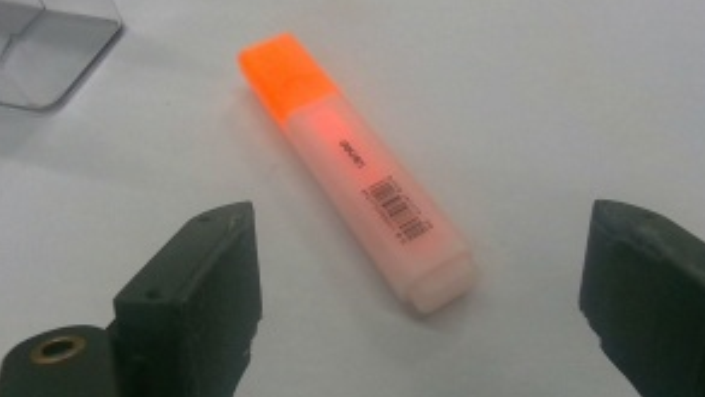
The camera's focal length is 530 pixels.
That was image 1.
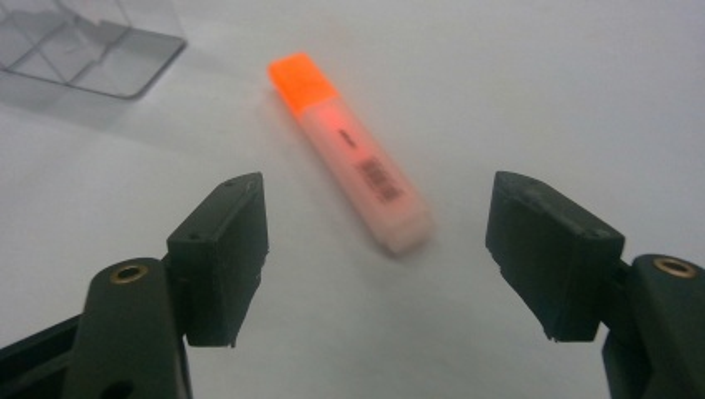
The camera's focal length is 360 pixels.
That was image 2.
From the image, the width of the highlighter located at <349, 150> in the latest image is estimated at 2 cm.
